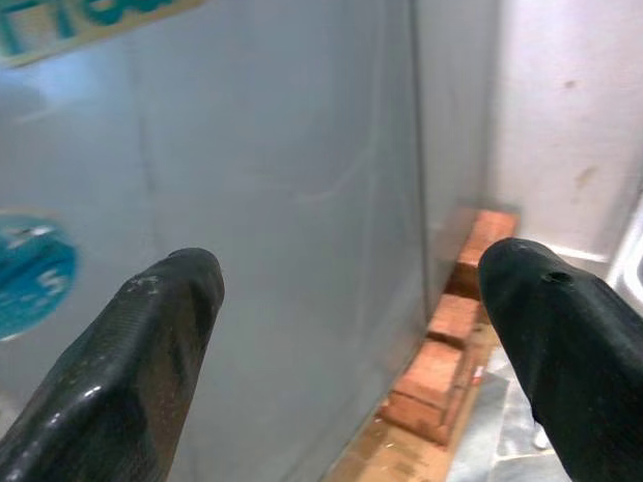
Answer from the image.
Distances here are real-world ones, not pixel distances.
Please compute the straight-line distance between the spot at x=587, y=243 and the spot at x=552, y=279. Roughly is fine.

I get 107 cm.

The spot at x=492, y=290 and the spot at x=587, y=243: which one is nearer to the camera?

The spot at x=492, y=290.

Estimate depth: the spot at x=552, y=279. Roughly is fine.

Maybe 8 cm.

